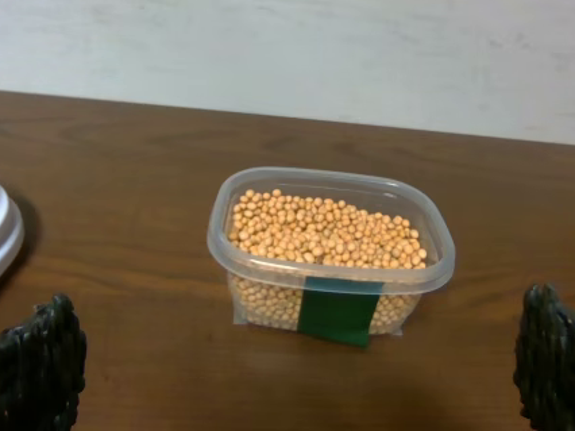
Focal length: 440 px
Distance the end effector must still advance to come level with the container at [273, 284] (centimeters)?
About 14.3 centimeters, forward only.
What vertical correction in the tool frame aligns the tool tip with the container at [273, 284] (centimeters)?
Go 9.2 centimeters down.
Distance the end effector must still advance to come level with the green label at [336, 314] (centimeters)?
About 14.7 centimeters, forward only.
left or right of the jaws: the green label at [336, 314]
That's right.
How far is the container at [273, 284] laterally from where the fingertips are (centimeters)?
Approximately 1.2 centimeters left.
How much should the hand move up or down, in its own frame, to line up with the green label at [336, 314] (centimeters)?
Go 11.8 centimeters down.
